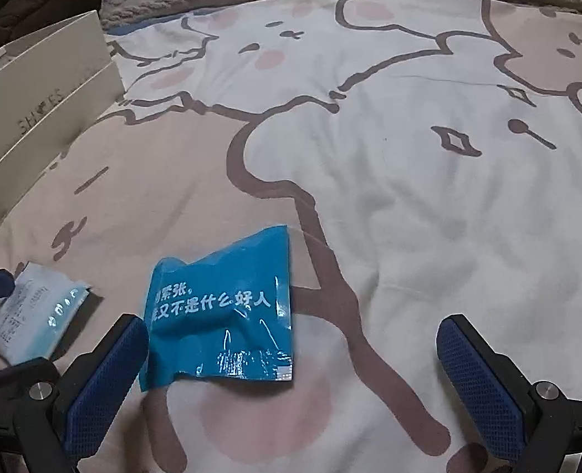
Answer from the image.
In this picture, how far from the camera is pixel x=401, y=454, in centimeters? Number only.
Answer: 8.9
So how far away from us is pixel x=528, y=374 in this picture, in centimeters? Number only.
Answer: 9.4
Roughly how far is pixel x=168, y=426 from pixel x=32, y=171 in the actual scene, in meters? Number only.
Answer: 0.292
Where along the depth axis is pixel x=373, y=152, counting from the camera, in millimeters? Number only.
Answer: 184
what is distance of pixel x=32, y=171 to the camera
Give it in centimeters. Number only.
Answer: 26.2
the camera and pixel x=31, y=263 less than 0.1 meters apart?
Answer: no
